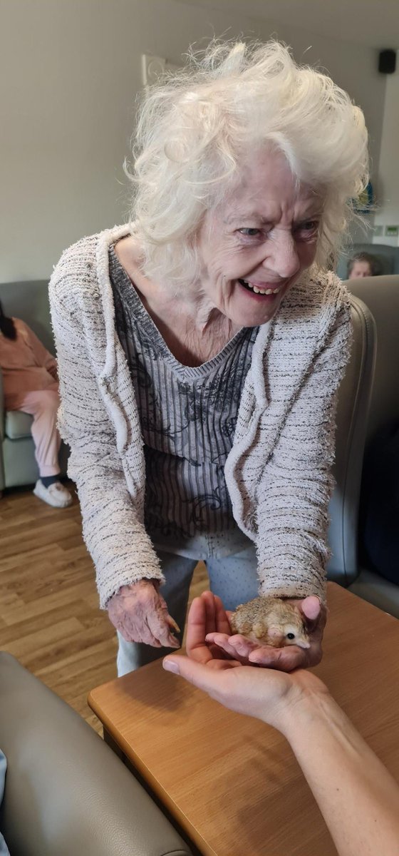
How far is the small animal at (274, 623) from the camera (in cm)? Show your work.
Edges: (229, 620), (304, 624)
Actual size ≈ 10.3 cm
Apparent size = √((304 − 229)² + (624 − 620)²) = 75 px
Focal length ≈ 600 px
Distance from the camera = focal length × actual size / apparent size = 600 × 10.3 / 75 = 82.4 cm
